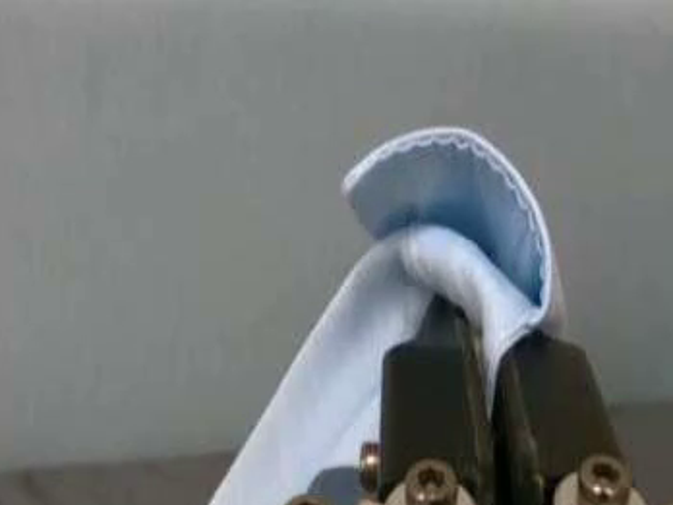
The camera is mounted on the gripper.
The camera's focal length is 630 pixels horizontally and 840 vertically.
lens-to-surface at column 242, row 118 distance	56.1 cm.
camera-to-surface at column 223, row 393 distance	65.2 cm.
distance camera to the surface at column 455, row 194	14.0 cm.
